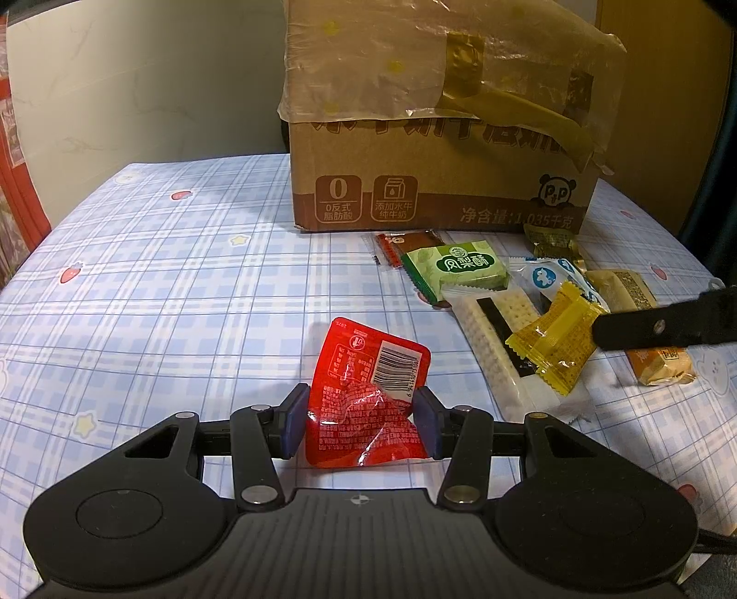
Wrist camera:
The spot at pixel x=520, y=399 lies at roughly 15.7 centimetres from the camera.
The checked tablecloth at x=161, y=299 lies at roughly 22.1 centimetres from the camera.
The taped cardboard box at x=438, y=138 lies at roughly 23.4 centimetres from the camera.
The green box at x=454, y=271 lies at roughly 23.5 centimetres from the camera.
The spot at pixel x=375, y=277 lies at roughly 24.9 centimetres from the camera.
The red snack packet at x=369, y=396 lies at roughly 14.9 centimetres from the camera.
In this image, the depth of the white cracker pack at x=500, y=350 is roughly 18.2 centimetres.
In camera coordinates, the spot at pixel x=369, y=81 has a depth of 19.8 centimetres.
